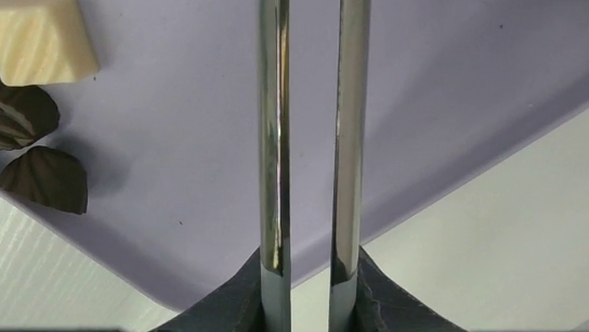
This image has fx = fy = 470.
In the camera image, which side of the gripper is the tray located at [506, 45] on: left or right?
Right.
To get to the cream block located at [30, 21], must the tray located at [506, 45] move right or left in the picture?
Left.
